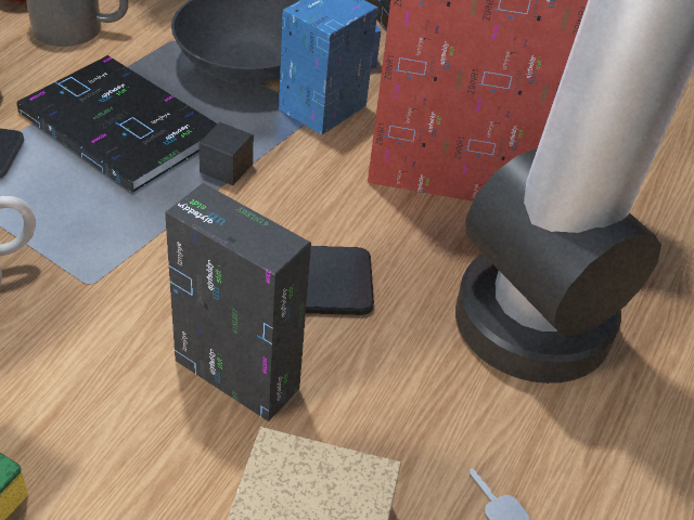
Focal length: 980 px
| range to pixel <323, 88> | 96cm |
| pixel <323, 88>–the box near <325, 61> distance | 3cm |
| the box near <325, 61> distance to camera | 94cm |
